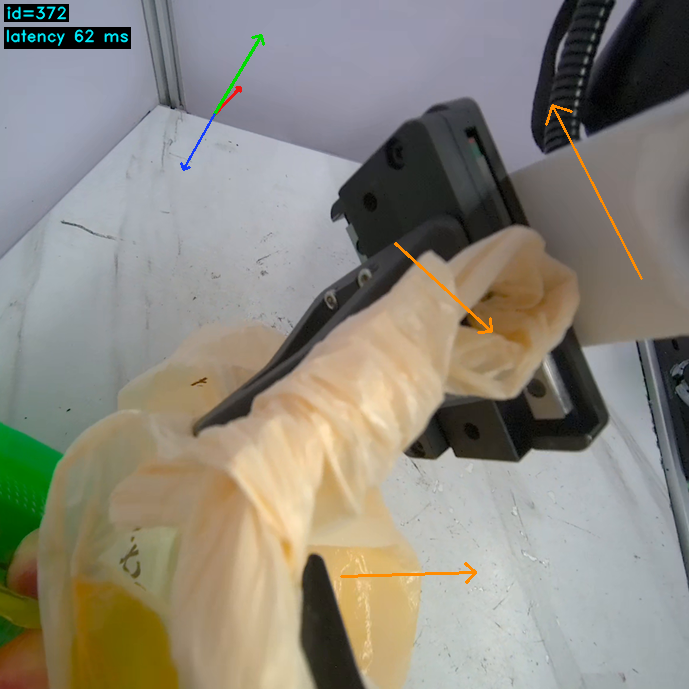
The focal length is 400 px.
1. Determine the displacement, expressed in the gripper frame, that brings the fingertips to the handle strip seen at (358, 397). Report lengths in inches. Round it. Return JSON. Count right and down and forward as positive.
{"right_in": 0, "down_in": -2, "forward_in": 0}
